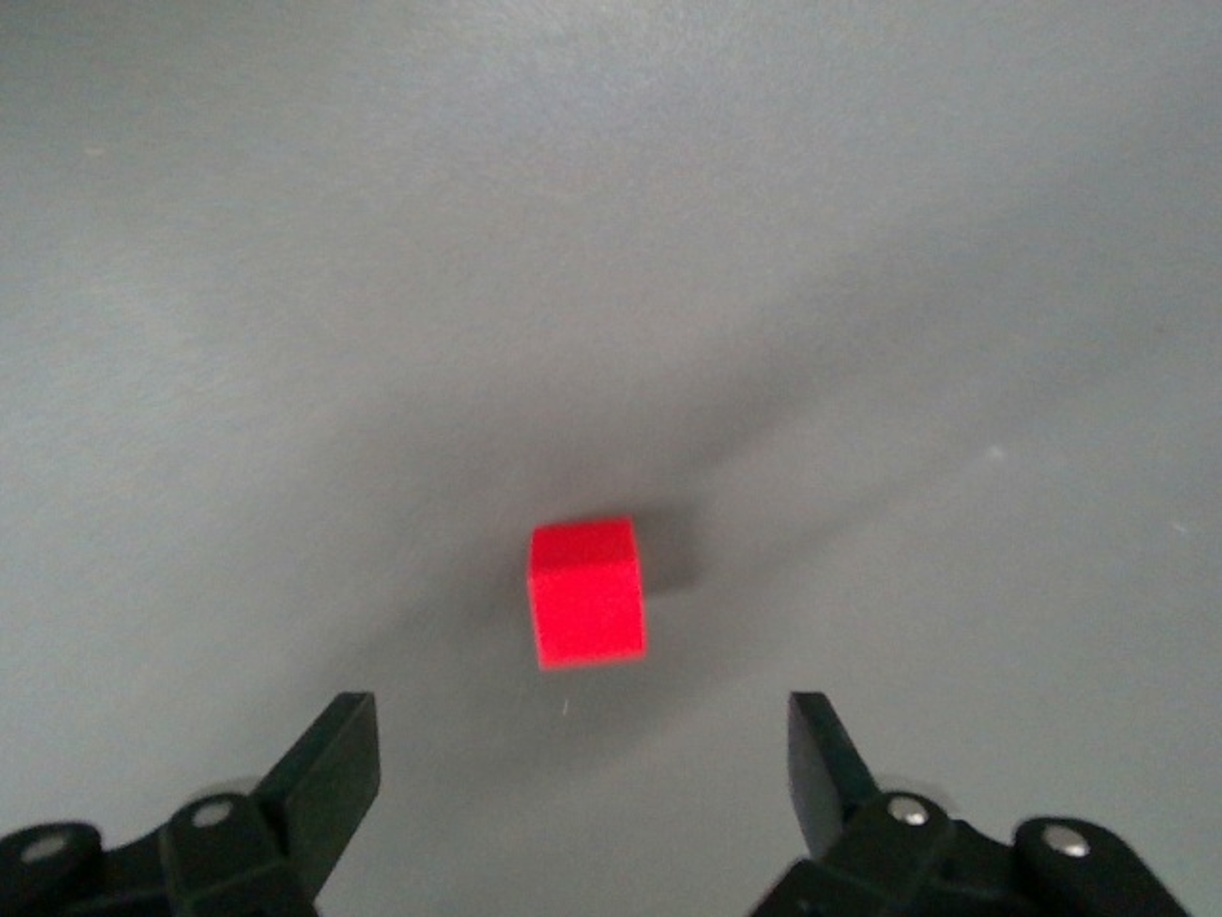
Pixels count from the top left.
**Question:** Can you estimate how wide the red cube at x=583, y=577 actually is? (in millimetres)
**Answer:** Around 33 mm.

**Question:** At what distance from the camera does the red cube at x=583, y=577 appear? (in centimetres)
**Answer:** Around 22 cm.

